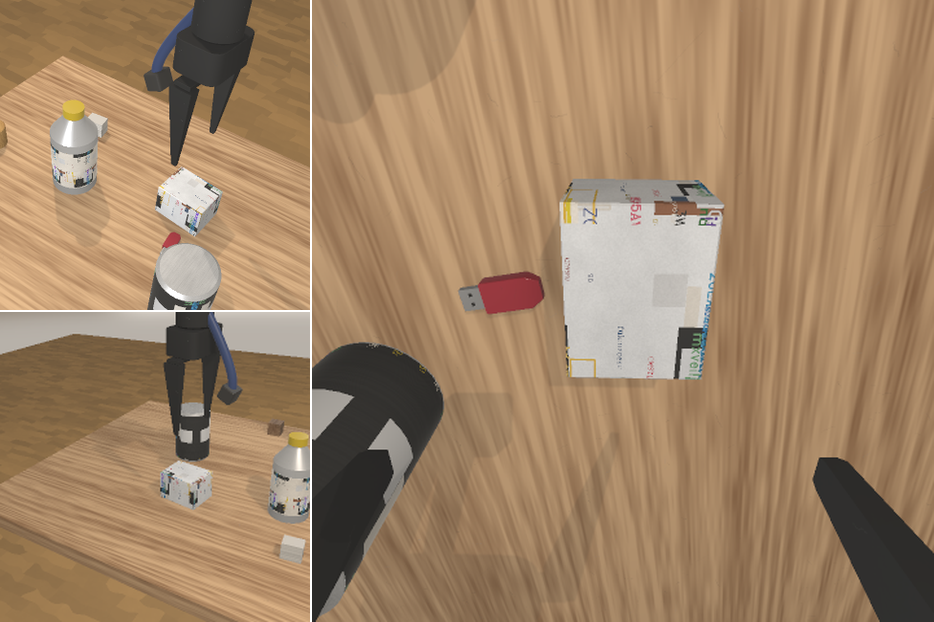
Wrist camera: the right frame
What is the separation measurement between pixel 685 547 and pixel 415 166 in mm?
308

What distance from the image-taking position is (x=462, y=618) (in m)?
0.354

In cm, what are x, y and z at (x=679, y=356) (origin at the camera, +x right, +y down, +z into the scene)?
(2.3, 1.9, 17.4)

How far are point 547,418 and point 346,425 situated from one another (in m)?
0.109

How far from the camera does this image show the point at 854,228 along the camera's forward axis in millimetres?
204

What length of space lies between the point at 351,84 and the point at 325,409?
0.462 feet

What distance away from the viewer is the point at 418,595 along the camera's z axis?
0.339m

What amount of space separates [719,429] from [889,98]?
19.0 cm

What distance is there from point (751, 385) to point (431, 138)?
211 millimetres

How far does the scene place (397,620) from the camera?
355 millimetres

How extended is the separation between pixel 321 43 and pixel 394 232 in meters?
0.080

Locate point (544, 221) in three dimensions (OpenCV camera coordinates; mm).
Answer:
(-38, -44, 201)

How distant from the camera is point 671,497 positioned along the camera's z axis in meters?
0.288

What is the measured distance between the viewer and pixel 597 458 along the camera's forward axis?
0.271 metres

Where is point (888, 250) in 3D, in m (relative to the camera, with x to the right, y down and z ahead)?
(0.131, -0.030, 0.210)

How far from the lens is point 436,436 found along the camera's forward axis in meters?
0.262

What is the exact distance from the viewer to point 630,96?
0.177 meters

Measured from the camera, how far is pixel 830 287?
0.218 m
